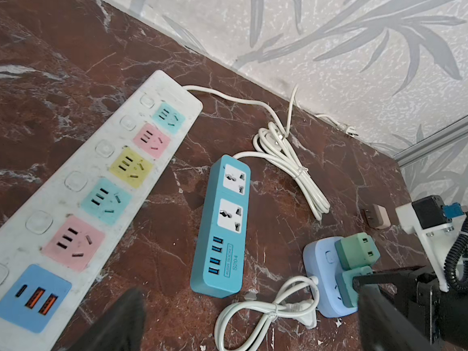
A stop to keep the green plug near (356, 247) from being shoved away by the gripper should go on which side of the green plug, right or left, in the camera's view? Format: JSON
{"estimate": "right"}

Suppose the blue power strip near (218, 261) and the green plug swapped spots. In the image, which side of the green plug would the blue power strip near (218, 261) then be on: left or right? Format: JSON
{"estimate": "right"}

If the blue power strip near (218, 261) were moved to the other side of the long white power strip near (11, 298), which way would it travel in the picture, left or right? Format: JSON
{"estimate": "left"}

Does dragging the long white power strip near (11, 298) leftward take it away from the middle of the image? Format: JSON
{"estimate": "yes"}

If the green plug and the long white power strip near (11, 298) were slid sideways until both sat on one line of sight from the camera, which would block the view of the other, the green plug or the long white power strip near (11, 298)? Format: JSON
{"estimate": "the long white power strip"}

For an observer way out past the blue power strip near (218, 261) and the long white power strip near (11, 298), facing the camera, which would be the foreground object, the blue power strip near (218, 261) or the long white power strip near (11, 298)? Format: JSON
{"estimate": "the blue power strip"}

